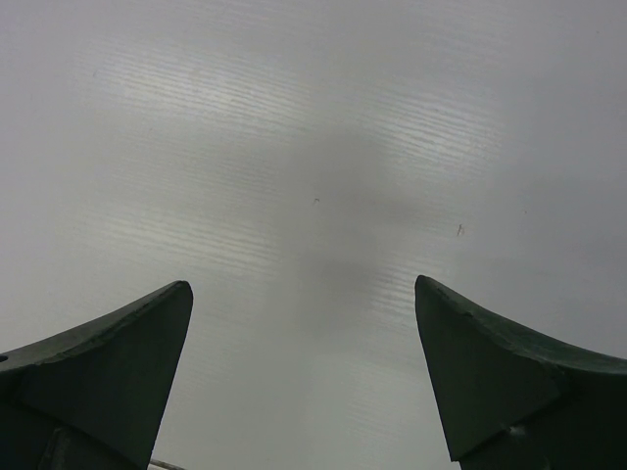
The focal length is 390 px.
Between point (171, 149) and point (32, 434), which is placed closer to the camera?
point (32, 434)

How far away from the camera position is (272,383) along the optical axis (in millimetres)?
278

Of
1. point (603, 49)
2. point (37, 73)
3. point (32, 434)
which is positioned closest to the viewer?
point (32, 434)

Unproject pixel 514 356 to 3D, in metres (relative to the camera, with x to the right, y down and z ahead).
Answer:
(0.039, 0.023, 0.075)

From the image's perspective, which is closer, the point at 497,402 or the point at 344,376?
the point at 497,402

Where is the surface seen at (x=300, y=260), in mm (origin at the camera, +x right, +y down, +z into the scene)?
(-10, 15, 255)

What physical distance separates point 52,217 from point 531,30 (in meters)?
0.328

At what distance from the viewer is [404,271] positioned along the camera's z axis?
0.808ft

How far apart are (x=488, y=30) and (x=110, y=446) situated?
24.8 centimetres

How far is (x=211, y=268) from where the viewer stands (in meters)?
0.265

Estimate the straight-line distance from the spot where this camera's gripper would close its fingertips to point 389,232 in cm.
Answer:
10.9

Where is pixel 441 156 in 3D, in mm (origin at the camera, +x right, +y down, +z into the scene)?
(74, -48, 228)

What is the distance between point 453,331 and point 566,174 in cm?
16.7

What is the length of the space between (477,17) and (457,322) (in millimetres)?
185

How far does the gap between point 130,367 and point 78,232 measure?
215 mm

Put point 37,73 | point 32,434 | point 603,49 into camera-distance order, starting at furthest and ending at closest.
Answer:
point 37,73 → point 603,49 → point 32,434

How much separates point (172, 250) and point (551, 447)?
24.5 centimetres

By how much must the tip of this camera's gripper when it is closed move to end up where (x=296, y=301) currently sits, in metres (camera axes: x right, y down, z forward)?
(-0.008, 0.023, 0.112)

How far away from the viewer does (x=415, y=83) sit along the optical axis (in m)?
0.221

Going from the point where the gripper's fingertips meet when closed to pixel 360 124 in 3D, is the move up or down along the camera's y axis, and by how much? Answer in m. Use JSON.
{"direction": "up", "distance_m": 0.087}

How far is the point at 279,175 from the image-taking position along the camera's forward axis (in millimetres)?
244

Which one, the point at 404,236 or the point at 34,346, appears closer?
the point at 34,346

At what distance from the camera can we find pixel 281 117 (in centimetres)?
23.6

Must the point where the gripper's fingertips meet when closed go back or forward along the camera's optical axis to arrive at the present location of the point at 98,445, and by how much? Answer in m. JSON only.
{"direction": "back", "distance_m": 0.063}

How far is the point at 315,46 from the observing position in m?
0.225

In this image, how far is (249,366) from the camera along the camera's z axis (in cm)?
27.8

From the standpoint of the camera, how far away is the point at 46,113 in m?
0.257
